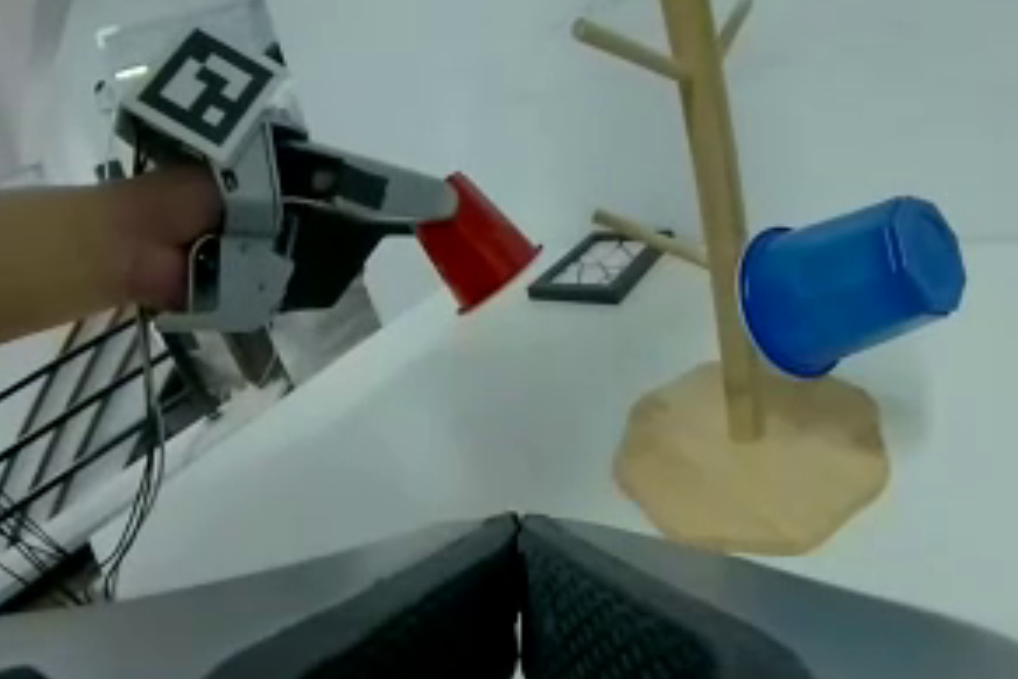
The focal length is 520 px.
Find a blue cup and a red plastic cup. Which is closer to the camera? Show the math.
Blue cup: pixel (827, 292), depth ≈ 19.6 cm
Red plastic cup: pixel (477, 250), depth ≈ 32.5 cm
Comparison: 19.6 < 32.5
Closer: blue cup
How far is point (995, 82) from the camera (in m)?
0.349
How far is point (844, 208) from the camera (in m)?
0.478
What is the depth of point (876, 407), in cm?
27.5
